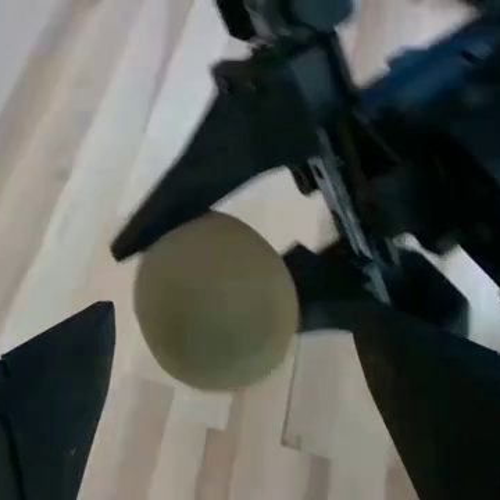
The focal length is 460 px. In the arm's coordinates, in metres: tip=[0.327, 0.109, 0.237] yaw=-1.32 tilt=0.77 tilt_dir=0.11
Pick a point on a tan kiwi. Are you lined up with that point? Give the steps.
Tan kiwi: pixel (215, 300)
Where the gripper would land if it went straight down: (231, 340)
Offset right in the picture ≈ -0.005 m
Offset up in the picture ≈ 0.010 m
Picture right, in the arm's axes = (cos(yaw), sin(yaw)) = (cos(-1.32), sin(-1.32)) = (0.248, -0.969)
Picture up, in the arm's axes = (-sin(yaw), cos(yaw)) = (0.969, 0.248)
Move = offset right × picture right + offset up × picture up = -0.005 × (0.248, -0.969) + 0.010 × (0.969, 0.248) = (0.008, 0.007) m
Target = tip + move = (0.327, 0.109) + (0.008, 0.007) = (0.335, 0.116) m
Length of the move = √(0.008² + 0.007²) = 0.011 m
Lined up (within 0.02 m)? 0.011 < 0.02, so yes
